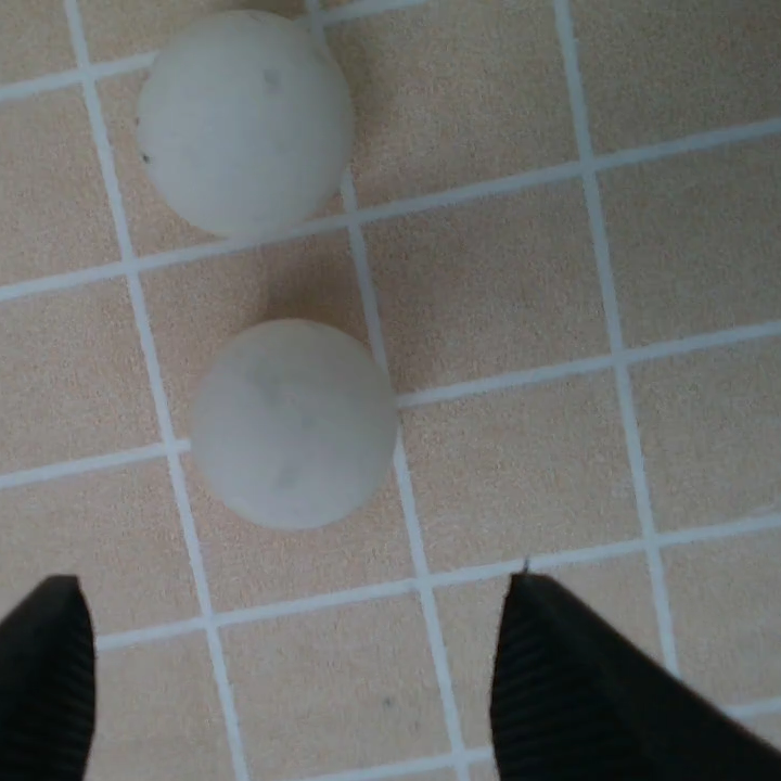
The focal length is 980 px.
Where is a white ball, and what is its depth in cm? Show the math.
Pixel: (245, 112)
Edge pixels: (142, 153), (347, 90)
Apparent size = sqrt((347 - 142)**2 + (153 - 90)**2) = 214 px
Actual size ~ 3.7 cm
Distance = focal length * actual size / apparent size = 980 * 3.7 / 214 = 16.9 cm
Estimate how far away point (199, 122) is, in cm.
16.5
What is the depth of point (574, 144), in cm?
19.6
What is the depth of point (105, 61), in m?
0.200
